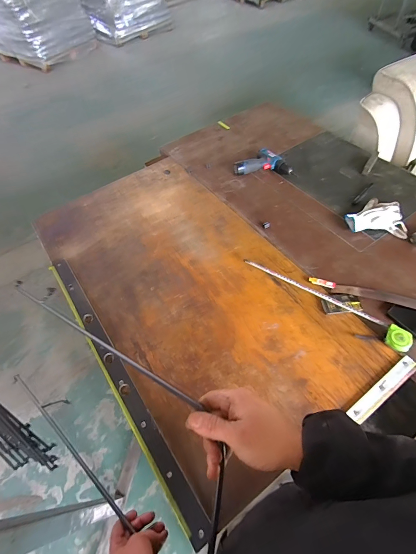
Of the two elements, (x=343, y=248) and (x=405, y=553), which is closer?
(x=405, y=553)

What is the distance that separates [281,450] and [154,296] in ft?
2.060

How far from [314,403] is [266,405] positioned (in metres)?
0.400

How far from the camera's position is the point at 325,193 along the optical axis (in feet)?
3.980

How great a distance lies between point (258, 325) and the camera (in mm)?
819

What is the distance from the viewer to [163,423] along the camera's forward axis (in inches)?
26.92

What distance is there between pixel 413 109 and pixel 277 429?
1.550 m

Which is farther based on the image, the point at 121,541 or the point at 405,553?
the point at 121,541

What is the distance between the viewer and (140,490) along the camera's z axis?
4.072ft

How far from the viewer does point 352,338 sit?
772 mm

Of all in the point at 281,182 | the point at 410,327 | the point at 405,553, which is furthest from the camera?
the point at 281,182

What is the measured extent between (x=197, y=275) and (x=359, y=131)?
109.4 centimetres

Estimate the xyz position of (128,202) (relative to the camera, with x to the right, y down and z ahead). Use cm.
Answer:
(-31.3, -29.3, 114.4)

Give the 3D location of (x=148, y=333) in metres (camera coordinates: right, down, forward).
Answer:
(-0.170, 0.162, 0.835)

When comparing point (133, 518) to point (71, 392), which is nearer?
point (133, 518)

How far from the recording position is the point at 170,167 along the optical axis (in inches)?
49.41

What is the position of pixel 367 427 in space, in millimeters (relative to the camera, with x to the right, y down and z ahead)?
(711, 671, 1300)

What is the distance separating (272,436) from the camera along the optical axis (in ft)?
1.133

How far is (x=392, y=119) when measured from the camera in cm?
132.4

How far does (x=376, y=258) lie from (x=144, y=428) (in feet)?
2.725

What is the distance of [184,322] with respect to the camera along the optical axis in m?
0.844

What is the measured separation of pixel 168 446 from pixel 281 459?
404 millimetres

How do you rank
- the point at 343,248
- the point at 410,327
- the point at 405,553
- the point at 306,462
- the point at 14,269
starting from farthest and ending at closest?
1. the point at 14,269
2. the point at 343,248
3. the point at 410,327
4. the point at 306,462
5. the point at 405,553
